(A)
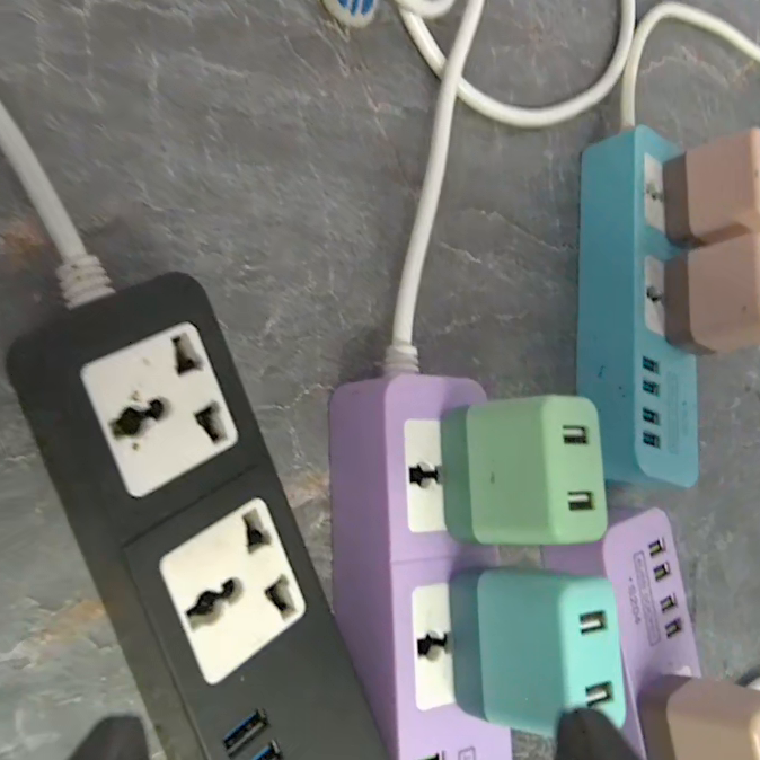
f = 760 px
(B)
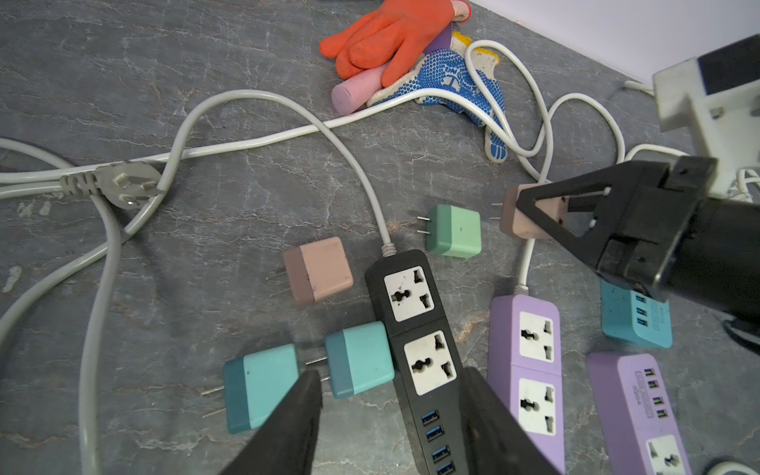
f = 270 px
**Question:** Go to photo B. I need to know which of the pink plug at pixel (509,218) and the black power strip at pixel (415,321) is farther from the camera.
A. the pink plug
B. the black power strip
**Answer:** A.

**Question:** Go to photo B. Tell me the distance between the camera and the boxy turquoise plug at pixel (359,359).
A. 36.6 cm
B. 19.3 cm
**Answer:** B.

